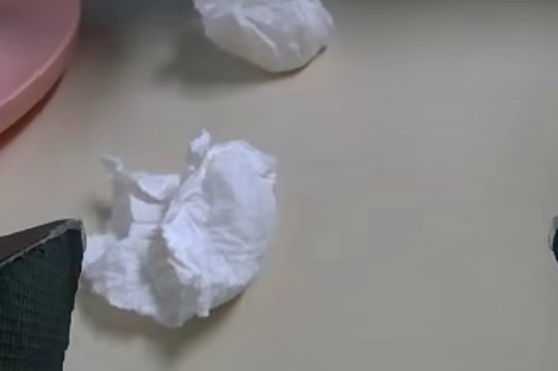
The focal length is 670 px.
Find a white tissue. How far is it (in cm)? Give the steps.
Pixel: (185, 244)
Edges: (163, 324), (201, 136)
Span in pixels = √((201 - 163)² + (324 - 136)²) = 192 px
Real span ≈ 6.2 cm
Depth = focal length × real span / span in pixels = 670 × 6.2 / 192 = 21.6 cm
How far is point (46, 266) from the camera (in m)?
0.086
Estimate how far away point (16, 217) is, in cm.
25.7
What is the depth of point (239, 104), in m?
0.290
